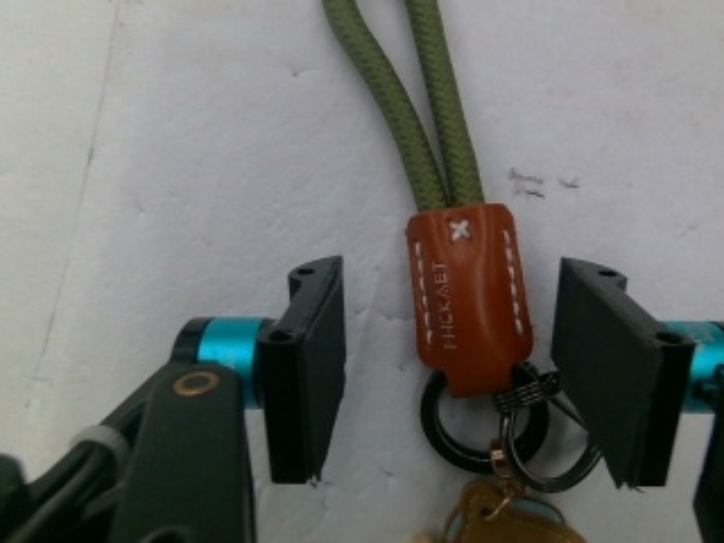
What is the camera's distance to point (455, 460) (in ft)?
0.35

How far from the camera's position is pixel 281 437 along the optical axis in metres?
0.07

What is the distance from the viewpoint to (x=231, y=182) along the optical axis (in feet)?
0.38

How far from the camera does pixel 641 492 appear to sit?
0.350ft

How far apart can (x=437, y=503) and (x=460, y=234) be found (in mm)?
63

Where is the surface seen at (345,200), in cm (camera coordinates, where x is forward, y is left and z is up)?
(11.4, 0.4, 1.6)

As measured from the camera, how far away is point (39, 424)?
12.2 cm

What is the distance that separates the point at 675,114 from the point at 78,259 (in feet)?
0.47

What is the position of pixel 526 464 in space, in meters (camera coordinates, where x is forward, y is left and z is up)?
(0.109, -0.038, -0.044)

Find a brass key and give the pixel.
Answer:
(507, 516)

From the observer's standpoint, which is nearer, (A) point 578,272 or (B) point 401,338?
(A) point 578,272

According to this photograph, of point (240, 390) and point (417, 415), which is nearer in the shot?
point (240, 390)

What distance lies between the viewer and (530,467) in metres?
0.11

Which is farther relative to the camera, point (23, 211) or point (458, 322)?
point (23, 211)

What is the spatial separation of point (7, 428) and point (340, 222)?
93 mm

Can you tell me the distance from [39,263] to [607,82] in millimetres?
138

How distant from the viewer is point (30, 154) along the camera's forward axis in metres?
0.12

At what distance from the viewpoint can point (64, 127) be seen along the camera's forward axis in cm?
12.0
